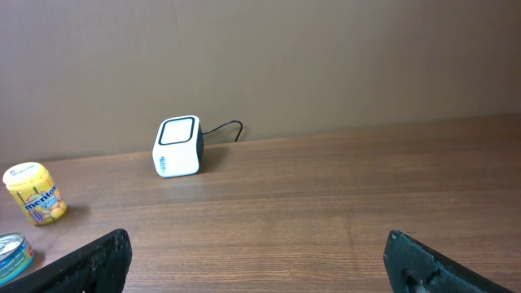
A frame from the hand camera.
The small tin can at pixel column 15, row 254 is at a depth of 34.8 cm.
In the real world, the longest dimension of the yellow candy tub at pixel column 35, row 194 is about 10.9 cm.
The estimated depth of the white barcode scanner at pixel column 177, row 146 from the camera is 51.6 cm.
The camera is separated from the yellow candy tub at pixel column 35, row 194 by 42.6 cm.
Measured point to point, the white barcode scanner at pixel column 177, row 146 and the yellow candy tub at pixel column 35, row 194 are 23.8 cm apart.
